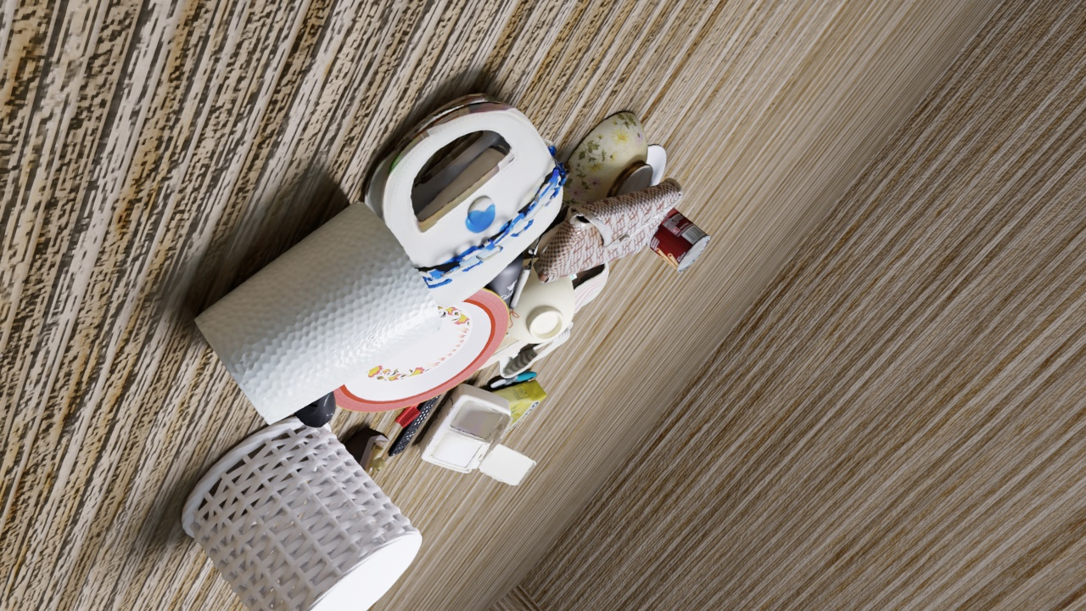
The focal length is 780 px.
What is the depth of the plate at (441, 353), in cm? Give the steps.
Edges: (346, 409), (498, 296)
Real span ≈ 22.0 cm
Apparent span = √((498 - 346)² + (409 - 296)²) = 189 px
Depth = focal length · real span / apparent span = 780 · 22.0 / 189 = 90.8 cm
